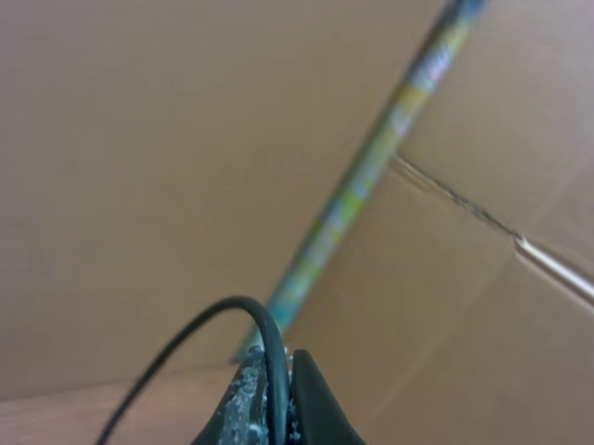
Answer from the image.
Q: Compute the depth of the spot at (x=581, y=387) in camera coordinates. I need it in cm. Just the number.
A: 39.0
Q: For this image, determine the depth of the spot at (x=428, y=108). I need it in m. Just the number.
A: 0.552
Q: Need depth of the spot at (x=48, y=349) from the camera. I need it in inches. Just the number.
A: 18.5
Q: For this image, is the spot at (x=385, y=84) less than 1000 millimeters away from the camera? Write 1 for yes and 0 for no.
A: 1
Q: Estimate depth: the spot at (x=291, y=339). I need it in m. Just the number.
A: 0.720
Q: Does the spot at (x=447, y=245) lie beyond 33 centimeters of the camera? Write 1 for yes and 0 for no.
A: 1
